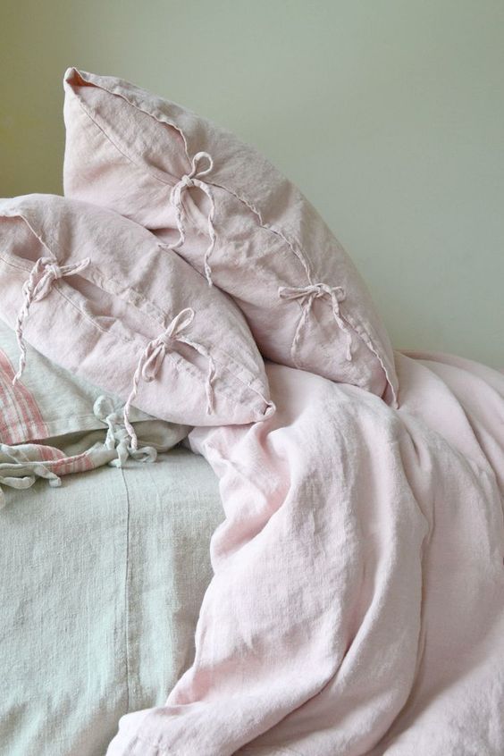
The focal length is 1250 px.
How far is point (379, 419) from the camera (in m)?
1.258
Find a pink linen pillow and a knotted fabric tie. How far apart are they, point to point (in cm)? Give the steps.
Pink linen pillow: pixel (227, 226), depth ≈ 133.7 cm
Knotted fabric tie: pixel (157, 357), depth ≈ 128.0 cm
Offset across the image ≈ 15.8 cm
Depth offset = 133.7 - 128.0 = 5.7 cm
Straight-line distance = √(offset across the image² + depth offset²) = √(15.8² + 5.7²) = 16.8 cm
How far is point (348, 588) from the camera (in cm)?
112.5
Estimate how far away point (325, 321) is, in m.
1.388
